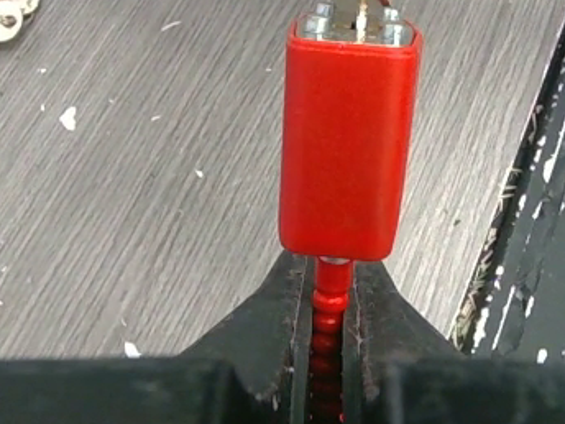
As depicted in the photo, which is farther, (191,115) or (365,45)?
(191,115)

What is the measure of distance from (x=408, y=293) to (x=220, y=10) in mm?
161

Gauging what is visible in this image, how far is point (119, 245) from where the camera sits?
275 millimetres

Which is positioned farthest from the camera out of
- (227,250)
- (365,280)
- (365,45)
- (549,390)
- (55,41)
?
(55,41)

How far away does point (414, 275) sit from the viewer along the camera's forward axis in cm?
27.9

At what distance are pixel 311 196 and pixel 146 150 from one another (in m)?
0.213

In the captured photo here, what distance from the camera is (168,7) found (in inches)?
12.23

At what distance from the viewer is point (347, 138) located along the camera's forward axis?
0.271 ft

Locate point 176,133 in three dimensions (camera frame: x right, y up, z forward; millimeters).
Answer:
(-47, 35, 292)

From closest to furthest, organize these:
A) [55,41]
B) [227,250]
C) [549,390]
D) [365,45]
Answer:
1. [549,390]
2. [365,45]
3. [227,250]
4. [55,41]

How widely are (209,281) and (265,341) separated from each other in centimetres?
18.9

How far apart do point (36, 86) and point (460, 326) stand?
215mm

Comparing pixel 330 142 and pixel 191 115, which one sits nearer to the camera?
pixel 330 142

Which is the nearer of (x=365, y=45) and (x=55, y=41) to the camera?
(x=365, y=45)

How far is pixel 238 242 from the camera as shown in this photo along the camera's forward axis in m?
0.279

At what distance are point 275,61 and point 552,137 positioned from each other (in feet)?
0.458

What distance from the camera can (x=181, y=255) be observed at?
10.86 inches

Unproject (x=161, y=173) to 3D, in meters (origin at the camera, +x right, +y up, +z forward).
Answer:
(-0.052, 0.017, 0.286)

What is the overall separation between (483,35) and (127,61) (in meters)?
0.176

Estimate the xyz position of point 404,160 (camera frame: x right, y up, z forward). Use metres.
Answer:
(0.017, 0.007, 0.086)

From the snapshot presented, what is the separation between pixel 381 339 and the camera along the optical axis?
0.086m

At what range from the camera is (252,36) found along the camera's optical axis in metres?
0.309

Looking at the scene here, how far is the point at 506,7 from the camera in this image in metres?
0.324
